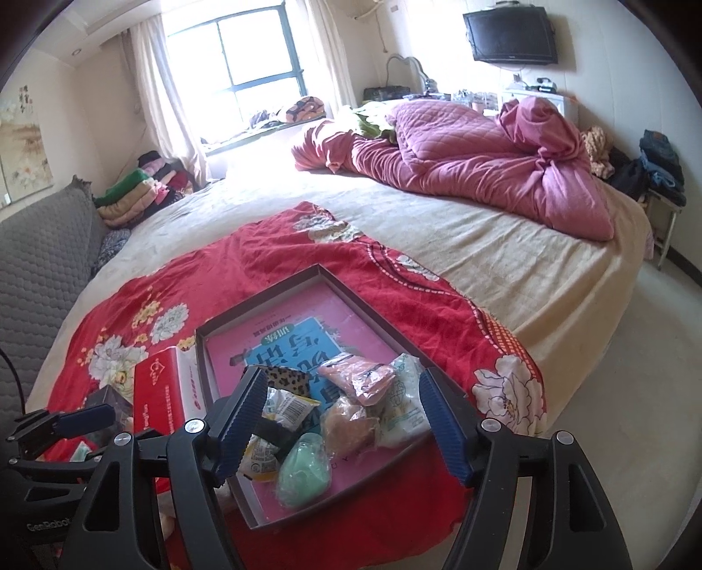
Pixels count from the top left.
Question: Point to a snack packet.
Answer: (280, 412)

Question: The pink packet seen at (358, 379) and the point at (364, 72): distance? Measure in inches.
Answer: The direct distance between the pink packet seen at (358, 379) and the point at (364, 72) works out to 137.6 inches.

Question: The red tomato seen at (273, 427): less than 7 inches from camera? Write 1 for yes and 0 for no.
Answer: I don't see the red tomato anywhere in the frame.

